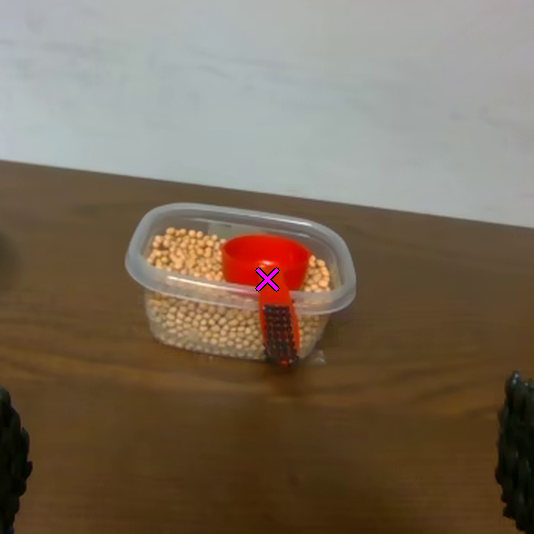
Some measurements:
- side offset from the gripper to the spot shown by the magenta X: right by 0.010 meters
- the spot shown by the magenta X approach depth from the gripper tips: 0.208 meters
